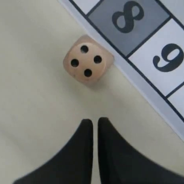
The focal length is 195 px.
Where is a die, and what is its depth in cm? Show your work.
Pixel: (88, 64)
Edges: (70, 48), (103, 74)
Size in the image = sqrt((103 - 70)^2 + (74 - 48)^2) = 42 px
True size ≈ 3.0 cm
Distance = focal length * true size / size in the image = 195 * 3.0 / 42 = 13.9 cm
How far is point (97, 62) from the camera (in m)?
0.137
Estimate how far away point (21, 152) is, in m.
0.185
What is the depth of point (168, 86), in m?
0.161
